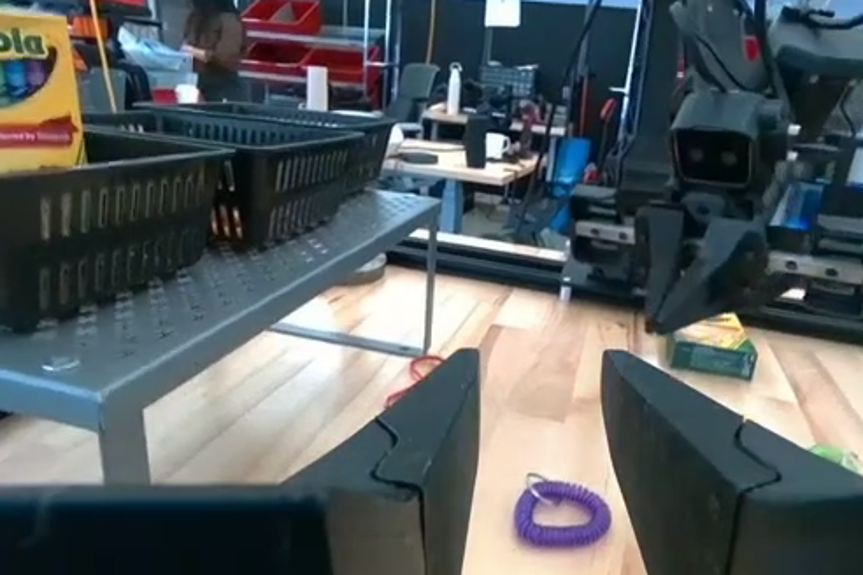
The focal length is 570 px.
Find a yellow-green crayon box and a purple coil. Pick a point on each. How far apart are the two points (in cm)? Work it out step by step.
Yellow-green crayon box: at (2, 88), depth ~ 21.3 cm
Purple coil: at (563, 537), depth ~ 30.0 cm
Difference in the image plane ~ 30.6 cm
Depth difference = 30.0 - 21.3 = 8.7 cm
Straight-line distance = sqrt(difference in the image plane**2 + depth difference**2) = sqrt(30.6**2 + 8.7**2) = 31.8 cm
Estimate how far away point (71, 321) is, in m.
0.193
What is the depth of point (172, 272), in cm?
24.4
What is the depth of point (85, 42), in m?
2.172
